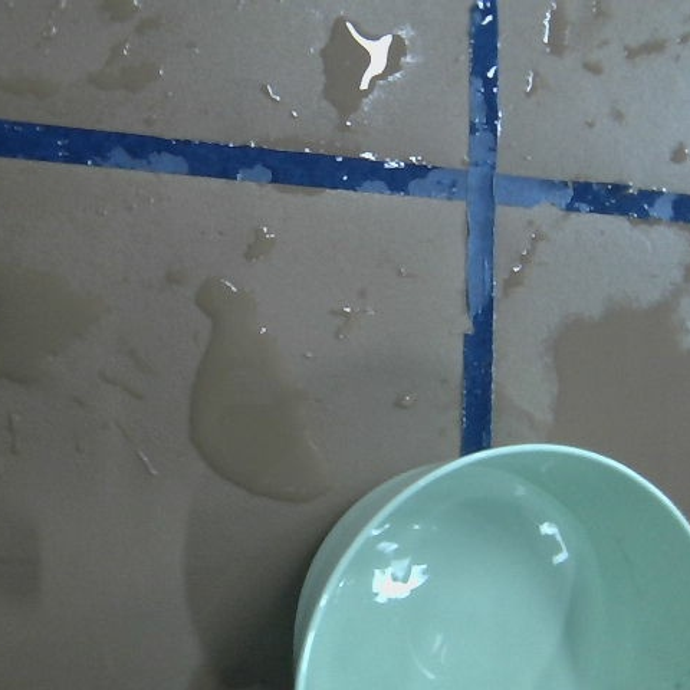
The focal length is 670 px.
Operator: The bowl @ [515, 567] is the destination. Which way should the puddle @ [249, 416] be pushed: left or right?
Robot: right
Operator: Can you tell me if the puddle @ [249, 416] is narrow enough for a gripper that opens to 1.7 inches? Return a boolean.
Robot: true
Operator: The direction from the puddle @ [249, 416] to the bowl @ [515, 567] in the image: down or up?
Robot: down
